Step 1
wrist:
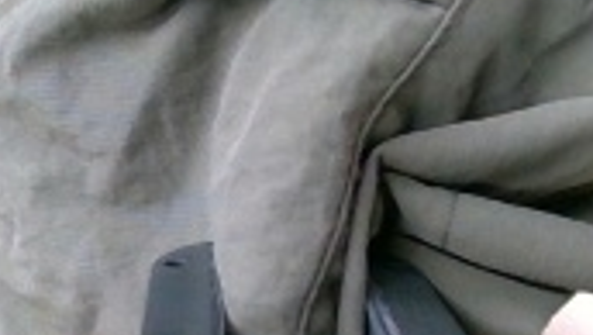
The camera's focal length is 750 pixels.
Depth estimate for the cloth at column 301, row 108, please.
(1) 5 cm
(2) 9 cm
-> 2
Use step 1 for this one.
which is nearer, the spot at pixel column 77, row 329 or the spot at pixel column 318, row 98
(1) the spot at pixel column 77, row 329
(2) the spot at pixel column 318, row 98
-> 2
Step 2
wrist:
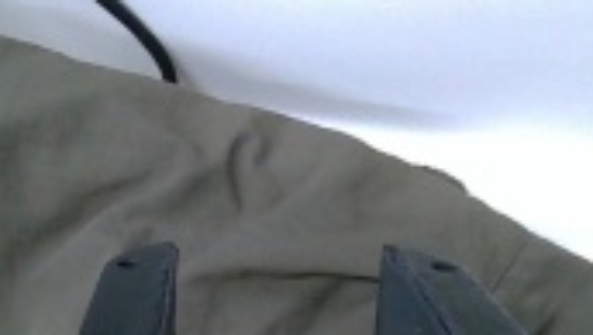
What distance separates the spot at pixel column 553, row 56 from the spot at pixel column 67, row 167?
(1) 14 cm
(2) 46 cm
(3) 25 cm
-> 1
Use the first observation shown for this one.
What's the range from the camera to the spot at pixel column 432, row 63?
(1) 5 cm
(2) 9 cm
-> 2
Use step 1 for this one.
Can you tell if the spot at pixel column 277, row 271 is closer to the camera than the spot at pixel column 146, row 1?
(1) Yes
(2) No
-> 1
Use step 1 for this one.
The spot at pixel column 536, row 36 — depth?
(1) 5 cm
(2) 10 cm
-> 2
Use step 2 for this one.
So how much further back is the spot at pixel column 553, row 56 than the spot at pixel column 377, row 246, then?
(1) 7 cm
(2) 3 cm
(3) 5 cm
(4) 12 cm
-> 2
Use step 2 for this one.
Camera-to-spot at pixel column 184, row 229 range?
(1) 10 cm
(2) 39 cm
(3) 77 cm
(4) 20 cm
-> 4
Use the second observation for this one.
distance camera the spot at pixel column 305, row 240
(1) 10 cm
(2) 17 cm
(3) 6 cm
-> 2
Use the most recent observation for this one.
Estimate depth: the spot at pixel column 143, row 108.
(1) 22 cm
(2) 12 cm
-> 1
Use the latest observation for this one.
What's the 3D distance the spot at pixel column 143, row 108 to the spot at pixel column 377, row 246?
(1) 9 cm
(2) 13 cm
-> 1
